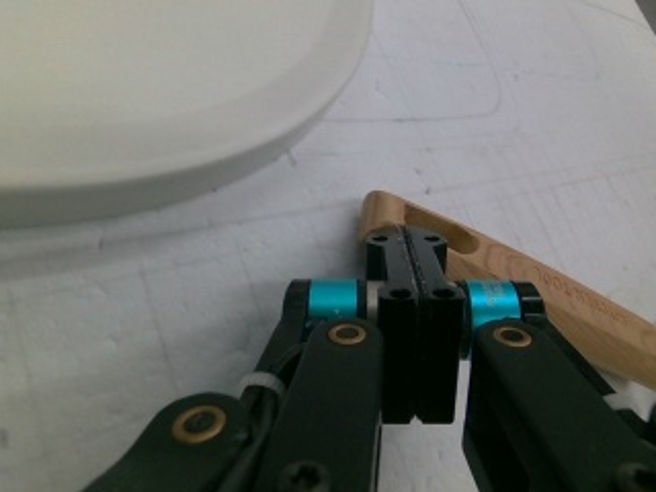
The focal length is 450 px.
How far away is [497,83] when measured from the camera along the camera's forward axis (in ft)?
0.61

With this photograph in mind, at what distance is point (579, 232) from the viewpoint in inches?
6.86

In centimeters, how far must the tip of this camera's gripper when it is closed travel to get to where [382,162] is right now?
3.6

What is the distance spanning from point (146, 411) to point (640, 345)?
0.427ft

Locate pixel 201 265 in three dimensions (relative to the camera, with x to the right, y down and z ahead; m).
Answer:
(-0.025, 0.004, 0.091)

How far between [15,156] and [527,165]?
0.17m

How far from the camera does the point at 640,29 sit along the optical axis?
0.37 metres

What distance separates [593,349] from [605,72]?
23.2 cm

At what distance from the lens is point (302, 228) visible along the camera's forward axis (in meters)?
0.11

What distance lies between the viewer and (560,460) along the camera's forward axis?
4.4 cm

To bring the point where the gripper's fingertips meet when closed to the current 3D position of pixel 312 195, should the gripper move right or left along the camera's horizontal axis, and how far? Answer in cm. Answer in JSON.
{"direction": "left", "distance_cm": 2.1}

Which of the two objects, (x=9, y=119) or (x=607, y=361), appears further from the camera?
(x=607, y=361)

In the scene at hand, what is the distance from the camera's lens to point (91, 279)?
0.264 ft

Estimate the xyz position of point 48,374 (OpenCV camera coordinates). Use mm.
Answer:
(-44, 20, 72)

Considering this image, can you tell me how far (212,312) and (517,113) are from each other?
15.9cm

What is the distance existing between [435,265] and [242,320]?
4.0cm

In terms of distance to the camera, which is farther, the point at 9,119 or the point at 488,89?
the point at 488,89

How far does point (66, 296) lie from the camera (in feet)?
0.26

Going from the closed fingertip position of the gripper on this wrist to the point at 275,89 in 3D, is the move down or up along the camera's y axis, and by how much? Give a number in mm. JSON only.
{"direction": "up", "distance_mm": 44}

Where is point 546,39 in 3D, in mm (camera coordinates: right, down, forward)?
(121, -114, 237)

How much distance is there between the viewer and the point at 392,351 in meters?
0.07

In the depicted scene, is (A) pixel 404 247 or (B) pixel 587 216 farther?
(B) pixel 587 216

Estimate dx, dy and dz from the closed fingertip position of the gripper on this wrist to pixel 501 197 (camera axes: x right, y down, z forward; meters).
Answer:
(0.044, -0.025, 0.042)

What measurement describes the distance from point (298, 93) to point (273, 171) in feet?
0.06

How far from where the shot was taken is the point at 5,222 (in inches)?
2.99

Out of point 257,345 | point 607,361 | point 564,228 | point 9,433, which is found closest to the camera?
point 9,433

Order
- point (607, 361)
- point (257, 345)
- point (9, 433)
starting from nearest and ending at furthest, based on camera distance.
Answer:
point (9, 433) < point (257, 345) < point (607, 361)
